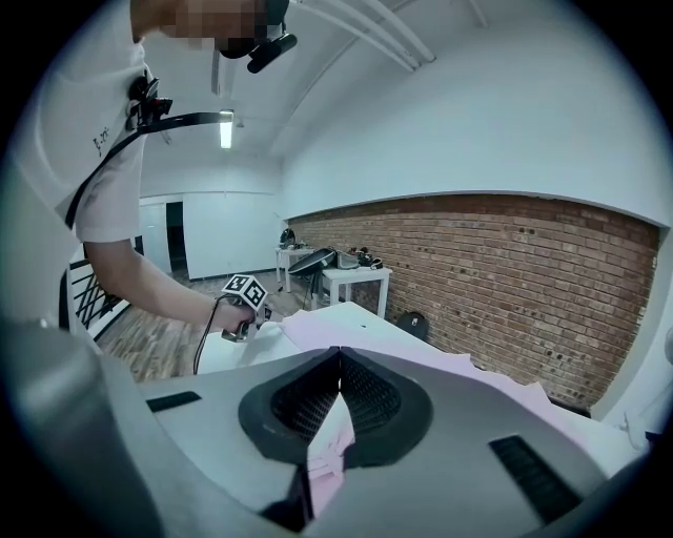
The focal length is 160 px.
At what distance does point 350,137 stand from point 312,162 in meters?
1.00

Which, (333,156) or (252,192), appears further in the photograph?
(252,192)

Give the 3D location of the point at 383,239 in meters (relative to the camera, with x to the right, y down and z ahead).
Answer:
(0.462, -0.352, 1.641)

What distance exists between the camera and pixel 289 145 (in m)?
2.89

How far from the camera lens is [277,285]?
3.10 m

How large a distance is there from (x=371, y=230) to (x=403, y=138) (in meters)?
0.99

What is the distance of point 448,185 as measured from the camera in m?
0.93

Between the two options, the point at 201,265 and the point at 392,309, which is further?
the point at 201,265

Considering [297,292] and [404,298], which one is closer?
[404,298]

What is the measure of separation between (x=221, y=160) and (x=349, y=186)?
3553 mm

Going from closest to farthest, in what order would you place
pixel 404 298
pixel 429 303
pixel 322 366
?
pixel 322 366 < pixel 429 303 < pixel 404 298

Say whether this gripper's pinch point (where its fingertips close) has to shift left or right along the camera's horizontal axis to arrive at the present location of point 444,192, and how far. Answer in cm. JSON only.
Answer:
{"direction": "right", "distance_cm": 77.8}

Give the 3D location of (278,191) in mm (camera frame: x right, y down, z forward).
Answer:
(-1615, -2092, 3717)

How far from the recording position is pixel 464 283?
104.2 cm

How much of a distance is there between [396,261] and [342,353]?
155.8 cm

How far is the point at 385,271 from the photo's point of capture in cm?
135.7

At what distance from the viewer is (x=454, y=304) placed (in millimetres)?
1116

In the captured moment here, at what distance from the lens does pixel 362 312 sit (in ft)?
2.06

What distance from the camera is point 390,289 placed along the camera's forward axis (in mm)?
1645

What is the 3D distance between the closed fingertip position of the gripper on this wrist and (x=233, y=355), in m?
0.42

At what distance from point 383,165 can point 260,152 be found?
3.64 metres

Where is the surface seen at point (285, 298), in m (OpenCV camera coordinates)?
(-0.897, 0.446, 2.501)

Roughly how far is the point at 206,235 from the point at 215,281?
3.672 ft

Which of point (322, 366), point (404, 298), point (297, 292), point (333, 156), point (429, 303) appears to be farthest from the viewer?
point (297, 292)

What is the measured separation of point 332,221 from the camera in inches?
92.68

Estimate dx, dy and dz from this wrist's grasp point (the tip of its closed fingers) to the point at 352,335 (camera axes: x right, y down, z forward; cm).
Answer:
(4.7, 15.0, 37.4)

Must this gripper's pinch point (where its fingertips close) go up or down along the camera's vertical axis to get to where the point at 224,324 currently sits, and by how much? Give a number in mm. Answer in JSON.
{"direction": "down", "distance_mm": 63}
